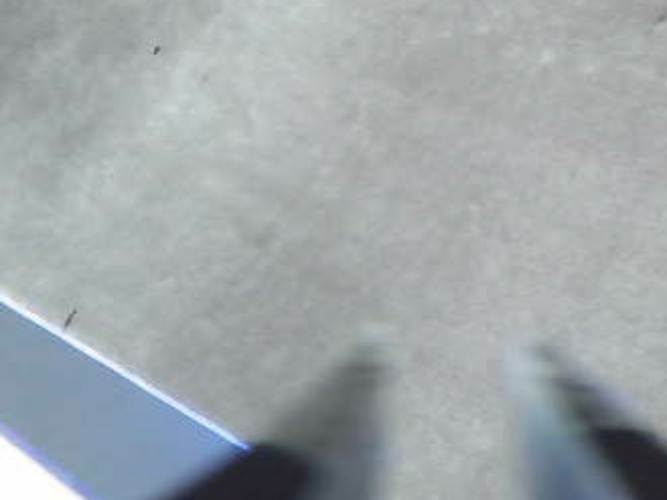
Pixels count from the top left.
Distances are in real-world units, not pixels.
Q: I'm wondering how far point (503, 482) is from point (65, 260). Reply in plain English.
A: In the real scene, point (65, 260) and point (503, 482) are separated by 10.0 inches, point to point.
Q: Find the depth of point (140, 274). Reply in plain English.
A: The camera sees point (140, 274) at a depth of 18.1 inches.
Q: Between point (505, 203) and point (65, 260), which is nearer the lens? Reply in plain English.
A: Of point (65, 260) and point (505, 203), the lower depth value goes to point (505, 203).
